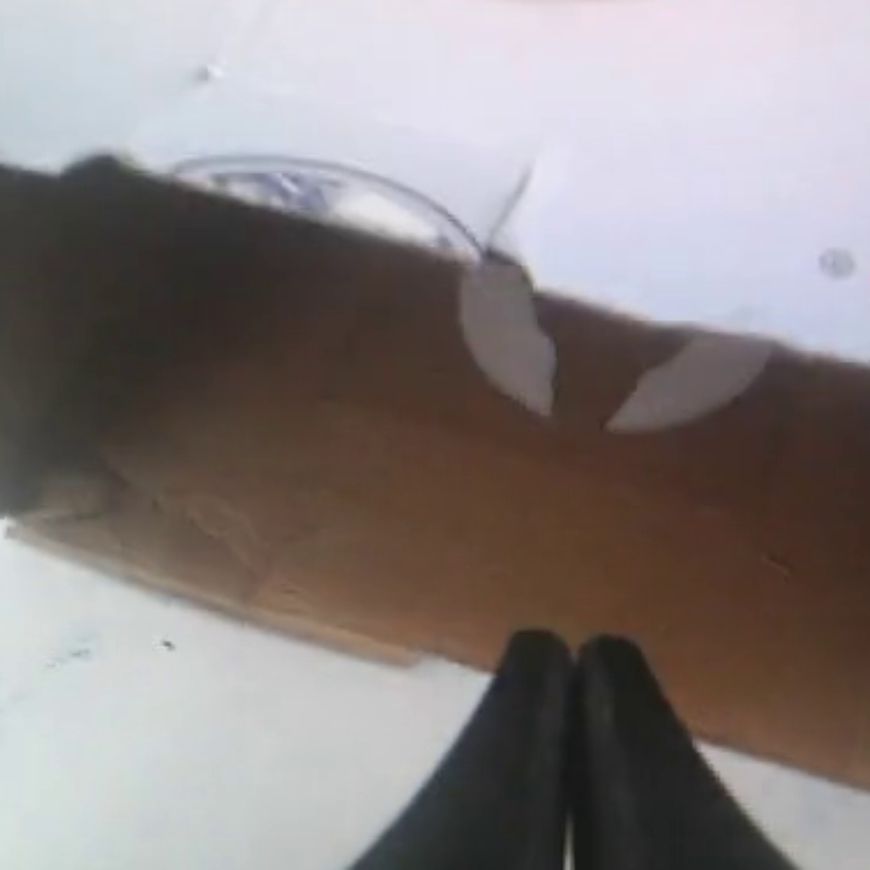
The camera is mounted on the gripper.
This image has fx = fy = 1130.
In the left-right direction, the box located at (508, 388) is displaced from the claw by 0.013m to the left.
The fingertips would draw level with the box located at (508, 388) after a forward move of 0.155m.
